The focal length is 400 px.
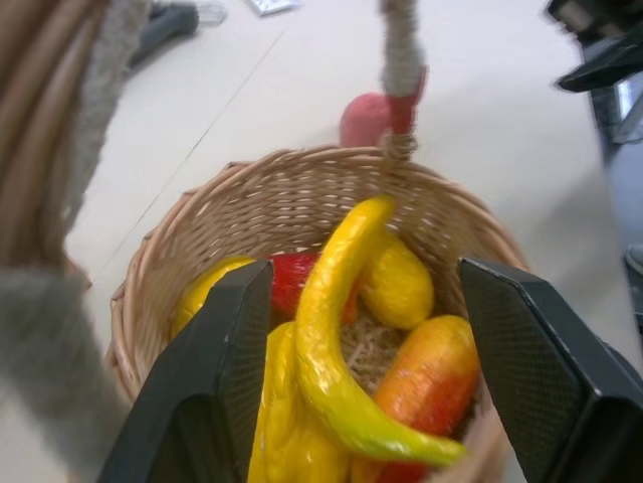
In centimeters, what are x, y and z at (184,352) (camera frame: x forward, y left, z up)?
(6.4, 2.2, -1.7)

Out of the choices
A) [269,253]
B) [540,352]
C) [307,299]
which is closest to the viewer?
[540,352]

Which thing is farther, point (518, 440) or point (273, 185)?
point (273, 185)

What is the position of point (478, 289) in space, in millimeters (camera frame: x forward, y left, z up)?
(92, -37, -11)

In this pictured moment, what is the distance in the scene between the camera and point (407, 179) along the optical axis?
0.231 metres

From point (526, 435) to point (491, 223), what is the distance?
0.150 meters

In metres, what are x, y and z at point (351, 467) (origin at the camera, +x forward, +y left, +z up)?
(0.172, -0.014, -0.097)

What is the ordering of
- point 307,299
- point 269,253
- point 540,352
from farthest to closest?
1. point 269,253
2. point 307,299
3. point 540,352

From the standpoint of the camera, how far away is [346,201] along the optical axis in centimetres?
25.6

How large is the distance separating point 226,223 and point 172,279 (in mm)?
47

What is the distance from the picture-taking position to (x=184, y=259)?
0.227 m

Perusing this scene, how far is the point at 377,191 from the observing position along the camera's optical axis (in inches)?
9.69

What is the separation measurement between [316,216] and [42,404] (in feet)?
0.682

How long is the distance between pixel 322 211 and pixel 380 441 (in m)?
0.149

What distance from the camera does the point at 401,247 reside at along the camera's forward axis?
0.248 meters

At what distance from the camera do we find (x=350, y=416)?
0.160 meters

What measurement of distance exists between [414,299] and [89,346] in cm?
19.3

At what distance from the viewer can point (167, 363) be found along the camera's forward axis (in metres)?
0.063

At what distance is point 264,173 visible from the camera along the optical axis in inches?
9.37

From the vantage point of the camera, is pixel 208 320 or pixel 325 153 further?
pixel 325 153

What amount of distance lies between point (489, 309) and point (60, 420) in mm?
87

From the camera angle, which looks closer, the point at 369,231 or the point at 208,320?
the point at 208,320

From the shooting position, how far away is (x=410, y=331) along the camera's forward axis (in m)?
0.242
